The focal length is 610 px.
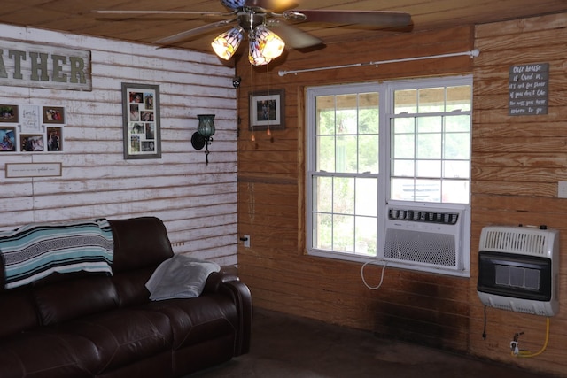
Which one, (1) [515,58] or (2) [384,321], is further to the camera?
(2) [384,321]

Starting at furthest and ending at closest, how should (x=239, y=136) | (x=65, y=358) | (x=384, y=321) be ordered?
(x=239, y=136) → (x=384, y=321) → (x=65, y=358)

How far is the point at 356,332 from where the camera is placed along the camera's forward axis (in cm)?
505

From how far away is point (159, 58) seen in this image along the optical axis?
5.23 m

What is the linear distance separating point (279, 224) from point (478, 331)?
201cm

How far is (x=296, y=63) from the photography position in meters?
5.38

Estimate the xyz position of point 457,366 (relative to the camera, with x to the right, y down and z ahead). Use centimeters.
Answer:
(123, 126, 429)

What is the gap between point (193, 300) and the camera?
4199 mm

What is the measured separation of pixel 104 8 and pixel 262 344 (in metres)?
2.71

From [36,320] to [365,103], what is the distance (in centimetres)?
297

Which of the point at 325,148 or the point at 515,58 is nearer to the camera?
the point at 515,58

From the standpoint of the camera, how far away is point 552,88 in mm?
4020

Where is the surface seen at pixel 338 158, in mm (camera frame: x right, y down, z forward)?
(479, -260, 5250)

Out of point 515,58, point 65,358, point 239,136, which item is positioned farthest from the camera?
point 239,136

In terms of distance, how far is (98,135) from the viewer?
4.83 m

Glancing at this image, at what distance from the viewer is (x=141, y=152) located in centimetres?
512

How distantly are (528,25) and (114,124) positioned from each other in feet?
10.5

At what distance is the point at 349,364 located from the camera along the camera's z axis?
171 inches

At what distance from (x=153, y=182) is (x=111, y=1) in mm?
1948

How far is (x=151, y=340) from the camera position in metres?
3.79

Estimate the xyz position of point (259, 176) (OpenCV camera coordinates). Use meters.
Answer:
(-0.23, -0.12, 5.76)

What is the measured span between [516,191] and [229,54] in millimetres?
2365
